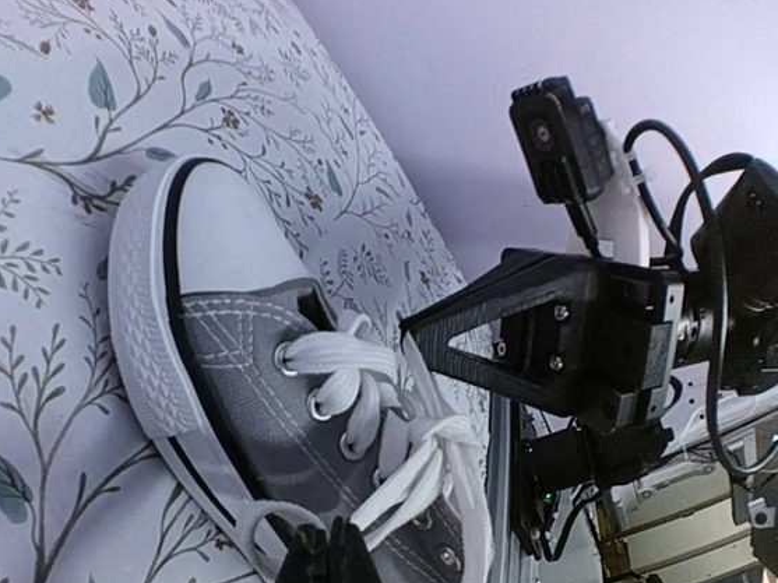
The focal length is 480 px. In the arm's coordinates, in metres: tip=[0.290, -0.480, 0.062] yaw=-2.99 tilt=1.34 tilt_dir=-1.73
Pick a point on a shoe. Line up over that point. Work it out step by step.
Shoe: pixel (270, 399)
Going straight down, the gripper lands at: (170, 561)
Offset right in the image ≈ -0.006 m, ignoring height (the point only appears right of the landing spot because of the viewpoint)
Offset up in the image ≈ 0.039 m
Image right, in the arm's axes = (cos(yaw), sin(yaw)) = (cos(-2.99), sin(-2.99)) = (-0.989, -0.151)
Image up, in the arm's axes = (-sin(yaw), cos(yaw)) = (0.151, -0.989)
Move = offset right · image right + offset up · image up = -0.006 · (-0.989, -0.151) + 0.039 · (0.151, -0.989) = (0.012, -0.038) m
New position = tip + move = (0.290, -0.480) + (0.012, -0.038) = (0.302, -0.518) m
Length of the move = √(0.012² + (-0.038)²) = 0.040 m
Lined up before moving (within 0.02 m)? 0.040 ≥ 0.02, so no
